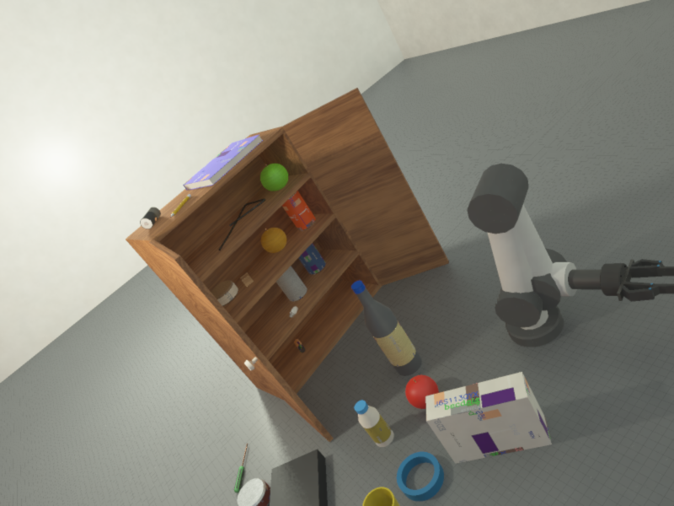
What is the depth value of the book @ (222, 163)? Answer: It's about 141 cm away.
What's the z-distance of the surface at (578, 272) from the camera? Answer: Its depth is about 113 cm.
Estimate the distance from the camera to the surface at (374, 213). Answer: 159 cm or so.
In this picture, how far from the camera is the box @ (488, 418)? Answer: Approximately 100 cm.
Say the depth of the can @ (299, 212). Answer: About 158 cm from the camera.
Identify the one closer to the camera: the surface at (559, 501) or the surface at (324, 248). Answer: The closer one is the surface at (559, 501).
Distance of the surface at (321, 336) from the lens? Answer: 168 cm from the camera.
